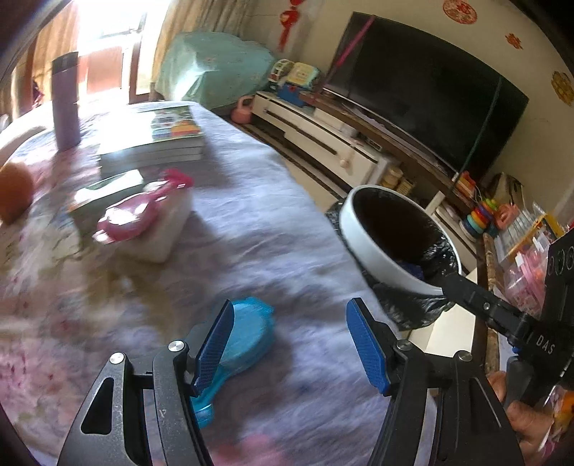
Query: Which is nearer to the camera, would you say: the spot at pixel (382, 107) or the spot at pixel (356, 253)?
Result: the spot at pixel (356, 253)
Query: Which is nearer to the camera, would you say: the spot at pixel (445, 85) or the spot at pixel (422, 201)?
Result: the spot at pixel (445, 85)
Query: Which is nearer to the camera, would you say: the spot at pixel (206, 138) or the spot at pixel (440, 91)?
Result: the spot at pixel (206, 138)
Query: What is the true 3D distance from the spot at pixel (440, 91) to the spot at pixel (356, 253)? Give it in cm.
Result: 121.0 centimetres
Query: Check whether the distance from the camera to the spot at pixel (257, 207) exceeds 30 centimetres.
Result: no
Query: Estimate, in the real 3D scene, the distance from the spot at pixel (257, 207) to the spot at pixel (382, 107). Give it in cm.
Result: 125.5 centimetres
